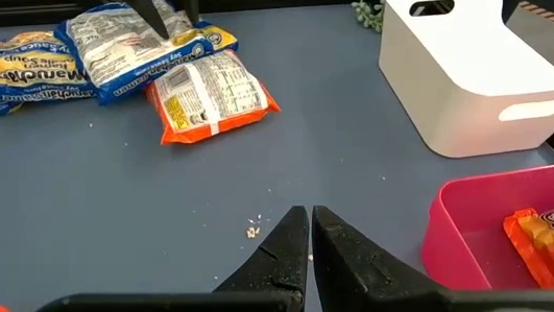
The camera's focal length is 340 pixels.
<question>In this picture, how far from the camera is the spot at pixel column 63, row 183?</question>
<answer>around 11.9 inches</answer>
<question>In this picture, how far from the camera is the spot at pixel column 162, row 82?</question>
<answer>around 13.9 inches</answer>
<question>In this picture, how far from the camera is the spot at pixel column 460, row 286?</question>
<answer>around 7.8 inches</answer>
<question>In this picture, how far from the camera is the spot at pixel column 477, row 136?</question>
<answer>around 11.7 inches</answer>
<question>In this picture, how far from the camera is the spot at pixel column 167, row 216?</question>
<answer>around 11.0 inches</answer>
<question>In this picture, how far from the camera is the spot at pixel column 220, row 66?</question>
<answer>around 13.8 inches</answer>
